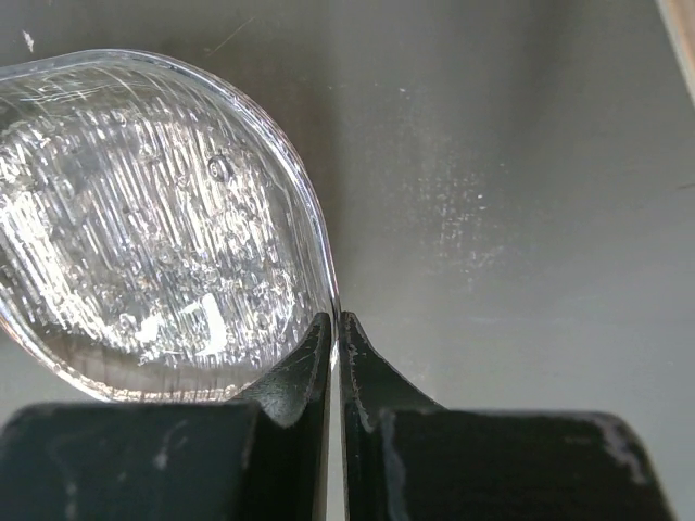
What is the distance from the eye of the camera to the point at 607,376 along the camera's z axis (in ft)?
0.71

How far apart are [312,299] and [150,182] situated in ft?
0.24

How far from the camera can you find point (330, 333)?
0.12 m

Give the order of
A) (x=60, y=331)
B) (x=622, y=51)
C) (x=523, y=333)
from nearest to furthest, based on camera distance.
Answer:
(x=622, y=51) < (x=60, y=331) < (x=523, y=333)

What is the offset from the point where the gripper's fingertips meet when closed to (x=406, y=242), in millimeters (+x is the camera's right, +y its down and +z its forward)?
(30, -30, 37)

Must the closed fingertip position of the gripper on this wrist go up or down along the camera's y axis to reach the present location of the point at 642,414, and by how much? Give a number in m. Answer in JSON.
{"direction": "down", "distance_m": 0.061}

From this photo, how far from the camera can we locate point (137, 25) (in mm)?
151

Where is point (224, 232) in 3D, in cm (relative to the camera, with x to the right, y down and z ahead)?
(-4.6, -1.2, 16.0)

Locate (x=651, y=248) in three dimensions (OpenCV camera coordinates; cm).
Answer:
(13.3, -0.7, 18.4)

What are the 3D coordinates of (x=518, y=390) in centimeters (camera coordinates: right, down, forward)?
(9.0, 6.6, 22.2)

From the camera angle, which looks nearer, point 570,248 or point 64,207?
point 64,207

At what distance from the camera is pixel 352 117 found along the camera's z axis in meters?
0.16

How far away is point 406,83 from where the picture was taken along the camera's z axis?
157mm

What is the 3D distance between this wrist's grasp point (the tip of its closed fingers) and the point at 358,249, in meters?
0.05

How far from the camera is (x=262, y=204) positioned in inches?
6.06

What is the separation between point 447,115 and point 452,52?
22mm

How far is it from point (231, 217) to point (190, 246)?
2.2cm

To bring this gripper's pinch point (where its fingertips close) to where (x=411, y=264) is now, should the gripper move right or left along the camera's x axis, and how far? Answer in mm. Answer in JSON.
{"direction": "right", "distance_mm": 32}

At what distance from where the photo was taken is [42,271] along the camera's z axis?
0.540ft

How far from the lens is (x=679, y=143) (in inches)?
6.48

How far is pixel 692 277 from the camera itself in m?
0.19

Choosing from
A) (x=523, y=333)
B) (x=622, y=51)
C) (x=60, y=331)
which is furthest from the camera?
(x=523, y=333)

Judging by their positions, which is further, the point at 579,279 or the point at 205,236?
the point at 579,279

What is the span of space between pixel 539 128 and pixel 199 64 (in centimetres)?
13.1

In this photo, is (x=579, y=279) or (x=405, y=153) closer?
(x=405, y=153)

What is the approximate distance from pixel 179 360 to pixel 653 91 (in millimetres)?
215

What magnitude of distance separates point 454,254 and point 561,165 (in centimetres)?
5.6
